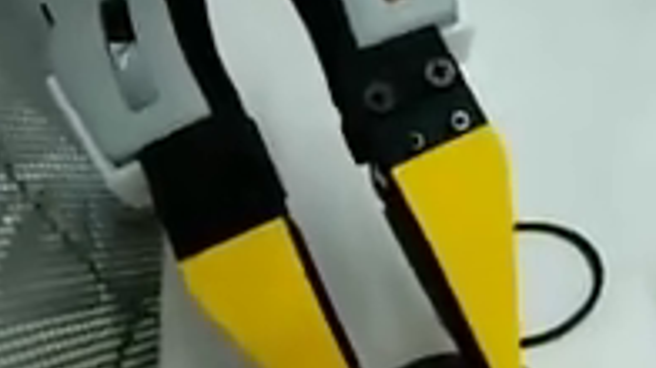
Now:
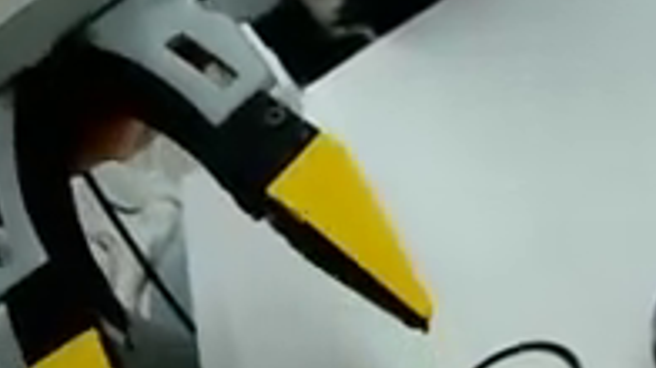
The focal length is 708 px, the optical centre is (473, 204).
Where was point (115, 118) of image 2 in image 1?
moved
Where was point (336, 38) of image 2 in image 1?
out of view
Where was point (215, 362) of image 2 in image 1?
hidden
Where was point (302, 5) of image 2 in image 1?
out of view
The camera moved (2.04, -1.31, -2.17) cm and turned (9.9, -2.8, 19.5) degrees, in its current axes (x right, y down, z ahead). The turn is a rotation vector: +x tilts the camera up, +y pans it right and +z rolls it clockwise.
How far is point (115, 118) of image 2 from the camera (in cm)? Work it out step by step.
Same point in image 1: it moved, so can't triangulate
Estimated depth ≈ 21.2 cm
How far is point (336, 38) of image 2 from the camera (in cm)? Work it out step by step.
Same point in image 1: out of view, so can't triangulate
Estimated depth ≈ 345.8 cm
